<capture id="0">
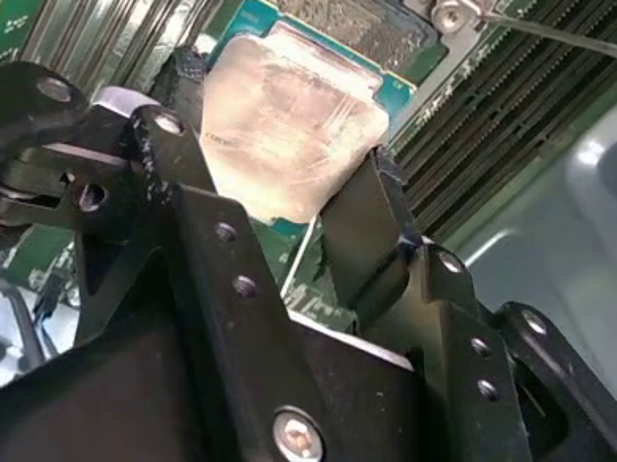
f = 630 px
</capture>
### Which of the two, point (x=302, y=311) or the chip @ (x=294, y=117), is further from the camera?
point (x=302, y=311)

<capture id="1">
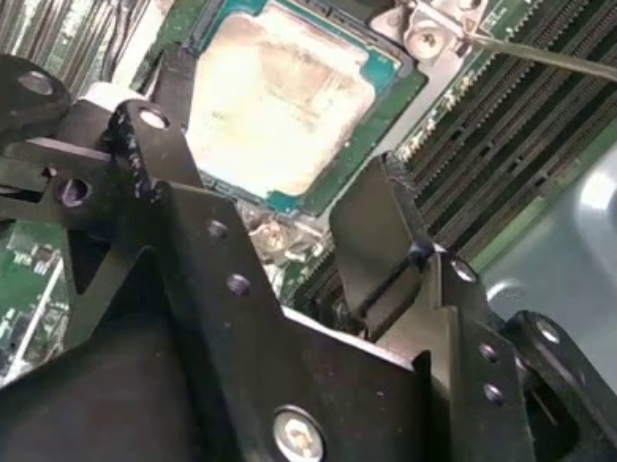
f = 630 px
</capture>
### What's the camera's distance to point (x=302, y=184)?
about 17 centimetres

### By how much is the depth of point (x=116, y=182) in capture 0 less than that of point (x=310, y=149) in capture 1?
6 centimetres

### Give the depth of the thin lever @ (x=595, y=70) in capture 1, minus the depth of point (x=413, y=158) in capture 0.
-10 centimetres

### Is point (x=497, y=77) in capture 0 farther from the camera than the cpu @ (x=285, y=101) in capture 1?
yes

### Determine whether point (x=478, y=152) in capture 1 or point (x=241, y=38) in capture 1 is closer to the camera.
point (x=241, y=38) in capture 1

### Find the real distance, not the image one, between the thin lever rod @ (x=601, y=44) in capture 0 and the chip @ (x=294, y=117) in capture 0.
about 7 centimetres

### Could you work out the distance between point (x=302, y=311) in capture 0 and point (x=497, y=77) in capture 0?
about 12 centimetres

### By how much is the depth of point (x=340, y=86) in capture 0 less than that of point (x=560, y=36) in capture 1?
2 centimetres

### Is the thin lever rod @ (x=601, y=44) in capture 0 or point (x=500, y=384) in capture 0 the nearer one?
point (x=500, y=384) in capture 0

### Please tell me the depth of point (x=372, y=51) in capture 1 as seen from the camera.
about 15 centimetres

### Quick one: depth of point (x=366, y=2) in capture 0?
about 18 centimetres

